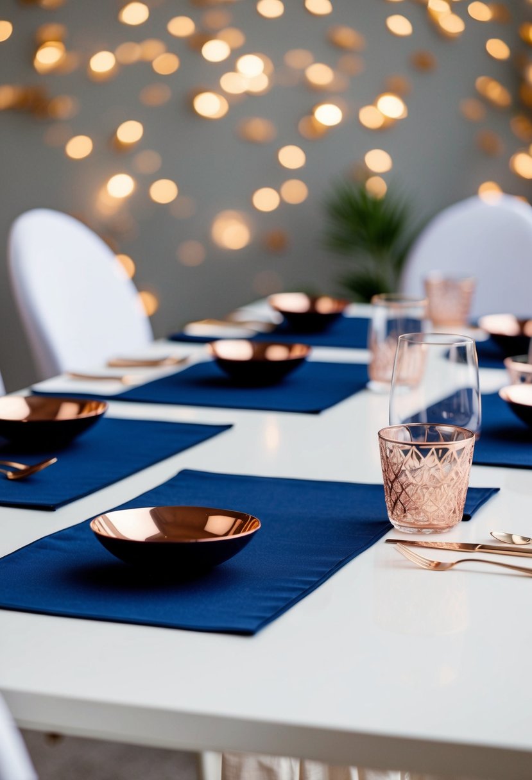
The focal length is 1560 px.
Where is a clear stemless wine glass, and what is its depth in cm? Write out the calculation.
Position in the image: (436, 381)
Edges: (412, 333), (477, 437)
Span in the image = sqrt((477 - 412)^2 + (437 - 333)^2) = 123 px
Actual span ≈ 12.8 cm
Distance = focal length * actual span / span in the image = 1560 * 12.8 / 123 = 162.3 cm
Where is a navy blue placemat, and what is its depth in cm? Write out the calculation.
Position in the image: (269, 398)
Edges: (40, 393), (365, 383)
Span in the image = sqrt((365 - 40)^2 + (393 - 383)^2) = 325 px
Actual span ≈ 43.4 cm
Distance = focal length * actual span / span in the image = 1560 * 43.4 / 325 = 208.3 cm
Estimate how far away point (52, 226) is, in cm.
261.5
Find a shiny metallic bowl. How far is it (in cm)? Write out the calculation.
Position in the image: (174, 536)
Edges: (95, 534), (253, 536)
Span in the image = sqrt((253 - 95)^2 + (536 - 534)^2) = 158 px
Actual span ≈ 14.3 cm
Distance = focal length * actual span / span in the image = 1560 * 14.3 / 158 = 141.2 cm
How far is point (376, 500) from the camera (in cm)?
158.5
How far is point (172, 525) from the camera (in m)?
1.440
